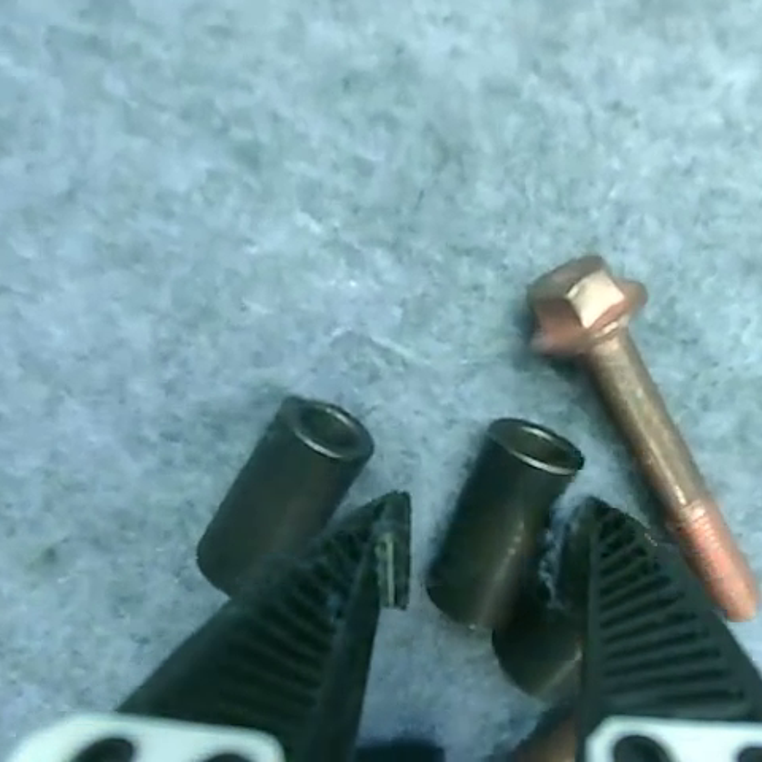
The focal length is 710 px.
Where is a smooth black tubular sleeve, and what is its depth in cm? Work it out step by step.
Position in the image: (315, 448)
Edge pixels: (221, 588), (340, 408)
Apparent span = sqrt((340 - 221)^2 + (588 - 408)^2) = 216 px
Actual span: about 3.8 cm
Depth = focal length * actual span / apparent span = 710 * 3.8 / 216 = 12.5 cm
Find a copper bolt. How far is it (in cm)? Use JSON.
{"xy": [583, 305], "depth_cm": 10.9}
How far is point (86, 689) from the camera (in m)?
0.154
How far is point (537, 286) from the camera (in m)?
0.116
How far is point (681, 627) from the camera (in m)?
0.094
